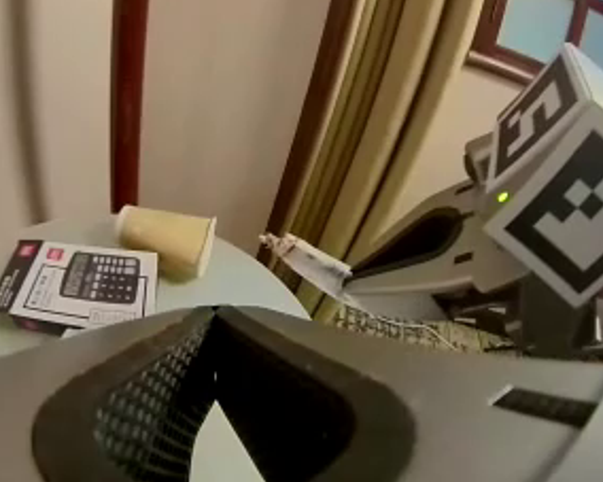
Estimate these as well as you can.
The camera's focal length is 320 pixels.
between point x=351, y=20 and point x=3, y=332 which is further from camera
A: point x=3, y=332
B: point x=351, y=20
=> B
Checking: how far is point x=362, y=291 from my camera right now?
A: 13.0 in
B: 27.7 in
C: 19.0 in
D: 8.9 in
=> D
Is point x=389, y=287 or point x=255, y=66 the nearer one?
A: point x=255, y=66
B: point x=389, y=287
=> B
Let me know the depth of point x=5, y=321.
A: 23.4 in
B: 15.8 in
C: 10.6 in
=> C
